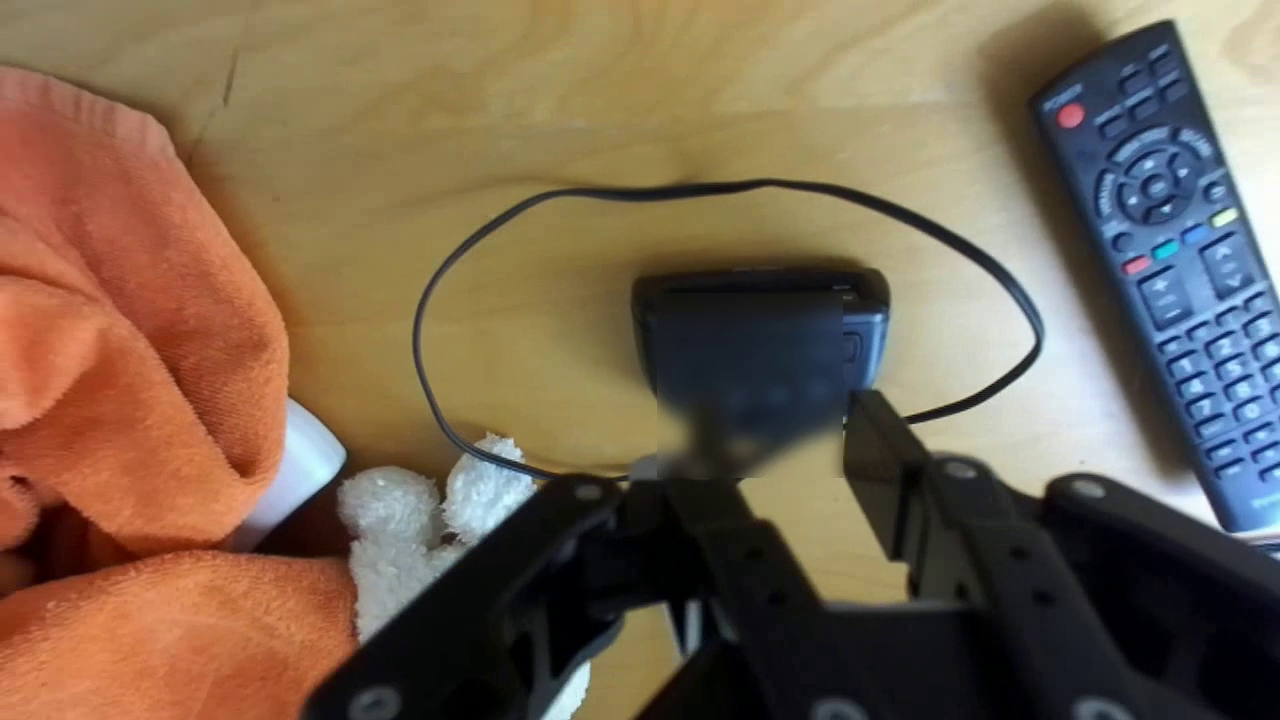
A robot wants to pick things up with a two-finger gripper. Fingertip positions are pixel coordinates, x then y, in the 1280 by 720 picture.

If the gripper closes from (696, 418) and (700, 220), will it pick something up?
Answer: Yes

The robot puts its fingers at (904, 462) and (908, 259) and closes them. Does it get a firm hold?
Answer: No

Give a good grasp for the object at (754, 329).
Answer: [[789, 466], [793, 264]]

